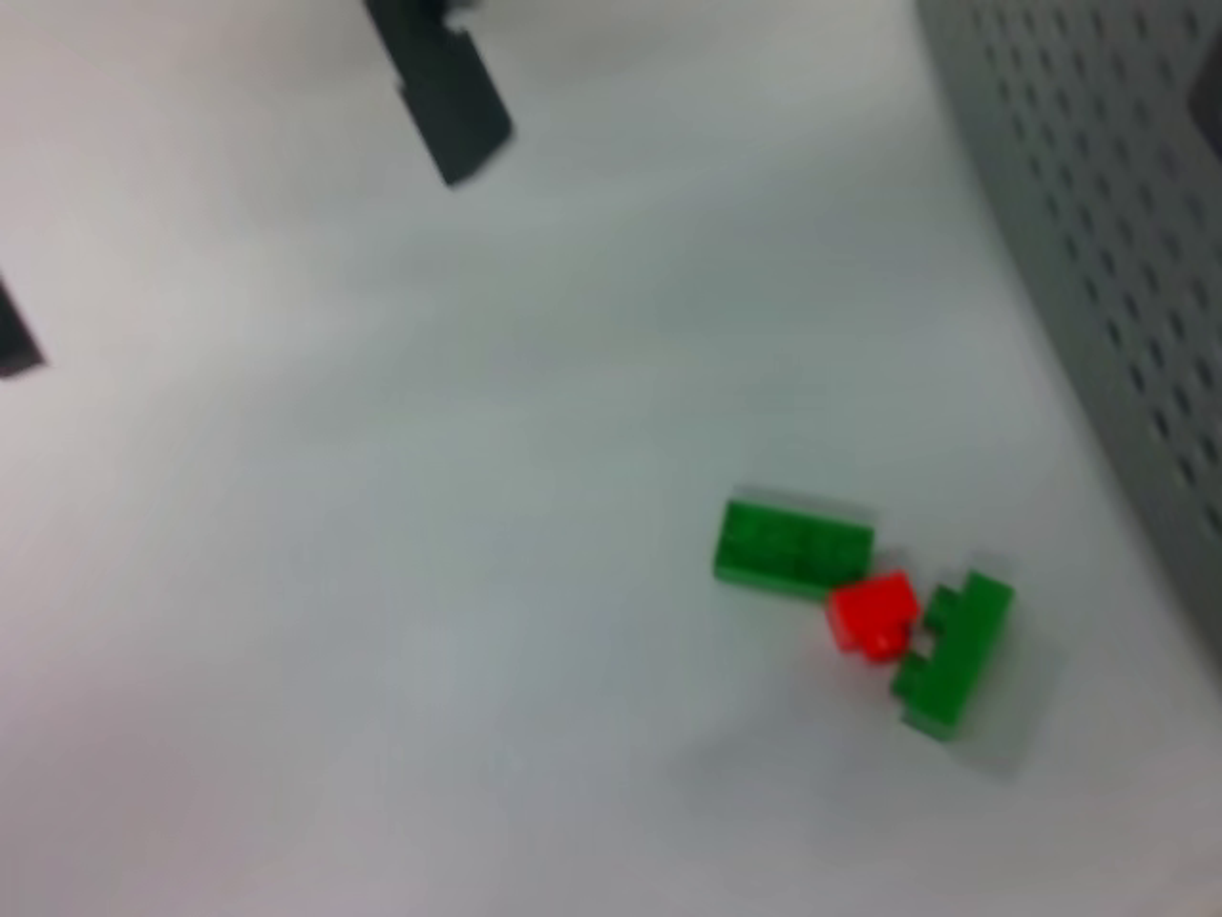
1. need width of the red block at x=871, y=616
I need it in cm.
1.7
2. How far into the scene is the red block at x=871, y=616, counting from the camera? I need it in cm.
23.2
